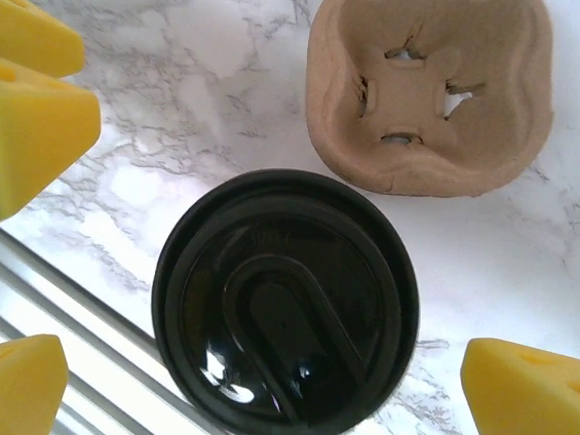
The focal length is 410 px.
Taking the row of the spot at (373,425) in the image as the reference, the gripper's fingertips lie above it.
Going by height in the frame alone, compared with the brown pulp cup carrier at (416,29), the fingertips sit lower.
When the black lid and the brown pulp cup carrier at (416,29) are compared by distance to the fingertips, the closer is the black lid.
